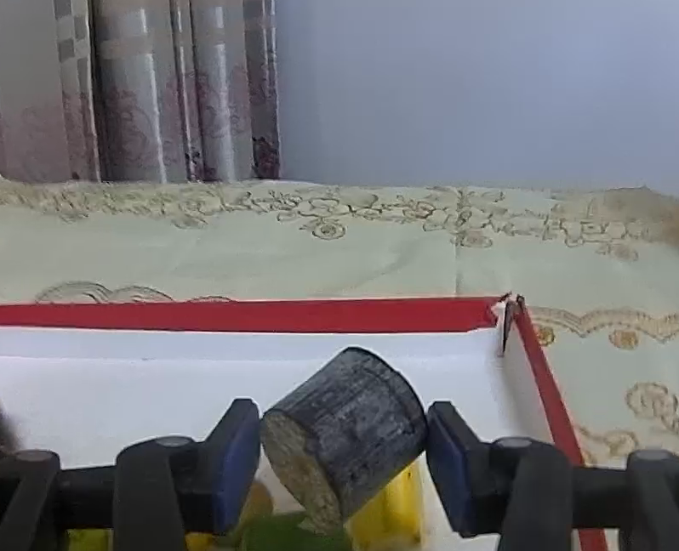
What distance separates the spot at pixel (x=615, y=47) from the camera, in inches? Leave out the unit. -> 36.8
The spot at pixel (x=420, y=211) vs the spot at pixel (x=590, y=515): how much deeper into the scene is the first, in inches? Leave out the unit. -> 18.3
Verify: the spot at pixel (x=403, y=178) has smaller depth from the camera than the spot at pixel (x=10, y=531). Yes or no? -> no
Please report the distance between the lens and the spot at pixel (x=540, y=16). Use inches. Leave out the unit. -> 38.8
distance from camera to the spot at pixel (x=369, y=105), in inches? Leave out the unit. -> 48.5
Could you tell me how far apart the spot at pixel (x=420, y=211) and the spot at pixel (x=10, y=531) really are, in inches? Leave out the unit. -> 20.1
